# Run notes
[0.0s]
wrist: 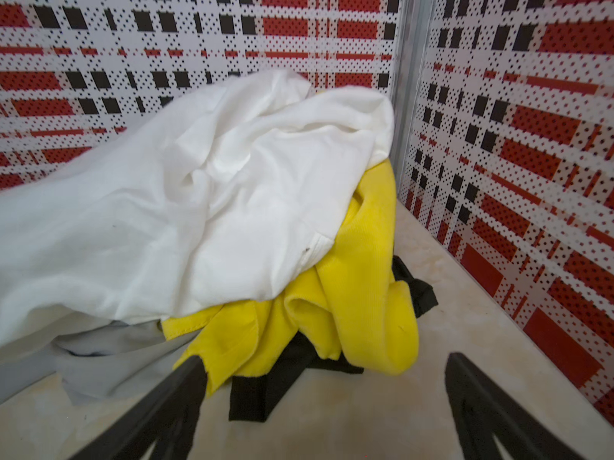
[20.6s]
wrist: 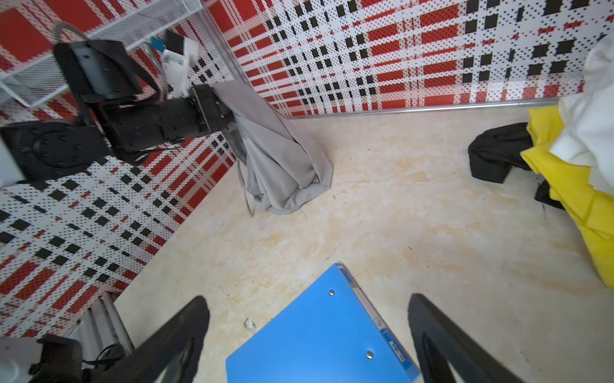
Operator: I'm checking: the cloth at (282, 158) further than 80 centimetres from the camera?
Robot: no
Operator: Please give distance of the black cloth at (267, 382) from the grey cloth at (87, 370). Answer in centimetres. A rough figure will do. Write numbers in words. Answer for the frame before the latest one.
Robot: thirteen centimetres
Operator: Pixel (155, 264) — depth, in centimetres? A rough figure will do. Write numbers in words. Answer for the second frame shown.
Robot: fifty-eight centimetres
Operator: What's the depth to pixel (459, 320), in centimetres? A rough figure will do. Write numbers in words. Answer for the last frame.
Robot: twenty-six centimetres
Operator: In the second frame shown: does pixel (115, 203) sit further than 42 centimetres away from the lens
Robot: yes
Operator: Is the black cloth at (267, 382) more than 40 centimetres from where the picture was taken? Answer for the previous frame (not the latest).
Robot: no
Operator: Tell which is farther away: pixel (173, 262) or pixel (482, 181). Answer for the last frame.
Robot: pixel (173, 262)
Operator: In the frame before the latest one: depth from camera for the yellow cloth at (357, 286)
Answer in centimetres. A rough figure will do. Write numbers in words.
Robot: sixteen centimetres
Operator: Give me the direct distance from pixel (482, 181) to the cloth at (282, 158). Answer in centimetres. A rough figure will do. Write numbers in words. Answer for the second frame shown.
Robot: thirty-five centimetres
